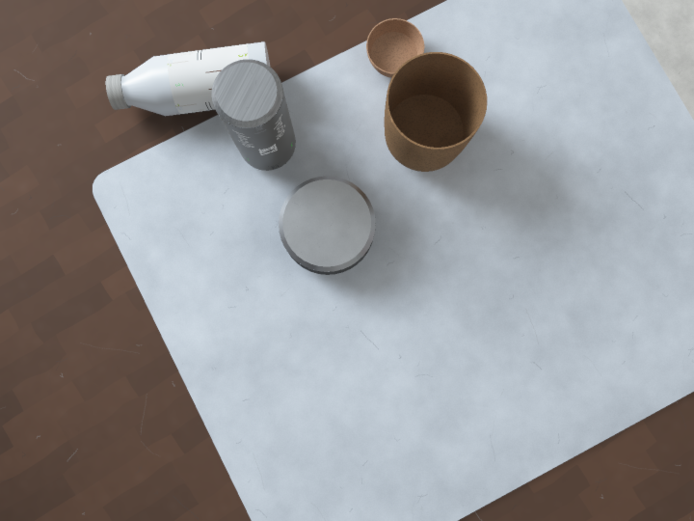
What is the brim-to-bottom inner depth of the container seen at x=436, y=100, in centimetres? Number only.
8.4

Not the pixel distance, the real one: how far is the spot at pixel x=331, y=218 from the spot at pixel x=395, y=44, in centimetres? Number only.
18.4

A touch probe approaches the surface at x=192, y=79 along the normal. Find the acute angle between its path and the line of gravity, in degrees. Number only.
18

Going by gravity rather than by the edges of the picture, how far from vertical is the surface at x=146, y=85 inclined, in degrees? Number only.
60

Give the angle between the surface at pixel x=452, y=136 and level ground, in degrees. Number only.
0

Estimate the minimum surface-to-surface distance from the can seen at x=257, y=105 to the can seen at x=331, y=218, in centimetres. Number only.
3.0

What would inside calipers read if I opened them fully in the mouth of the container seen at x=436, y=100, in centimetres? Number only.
7.9

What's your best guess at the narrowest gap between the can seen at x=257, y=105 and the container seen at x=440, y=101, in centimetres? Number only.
8.0

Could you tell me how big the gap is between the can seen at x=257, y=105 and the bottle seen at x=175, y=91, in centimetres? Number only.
0.5

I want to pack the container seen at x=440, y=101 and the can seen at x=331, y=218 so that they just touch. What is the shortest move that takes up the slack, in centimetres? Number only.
4.6

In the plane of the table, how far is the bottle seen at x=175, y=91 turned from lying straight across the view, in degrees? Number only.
8

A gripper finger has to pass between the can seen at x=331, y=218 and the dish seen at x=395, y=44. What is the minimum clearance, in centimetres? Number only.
10.8

